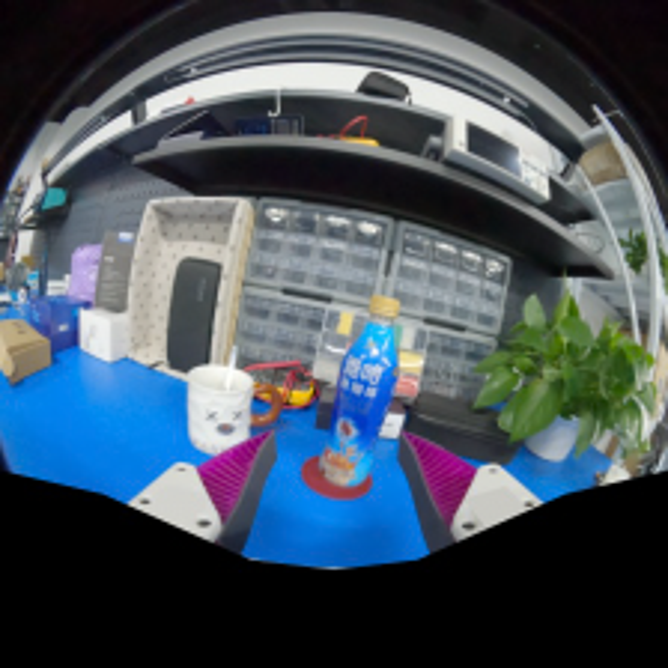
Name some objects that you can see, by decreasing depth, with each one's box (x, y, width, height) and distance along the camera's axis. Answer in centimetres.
1. clear plastic drawer cabinet: [236, 286, 92, 81]; 51.6 cm
2. clear plastic drawer cabinet: [385, 224, 128, 110]; 49.1 cm
3. clear plastic drawer cabinet: [245, 200, 149, 104]; 49.0 cm
4. black speaker: [167, 259, 54, 114]; 41.2 cm
5. red round coaster: [301, 456, 72, 45]; 28.2 cm
6. white mug: [188, 364, 95, 92]; 25.3 cm
7. blue plastic bottle: [319, 295, 81, 191]; 23.7 cm

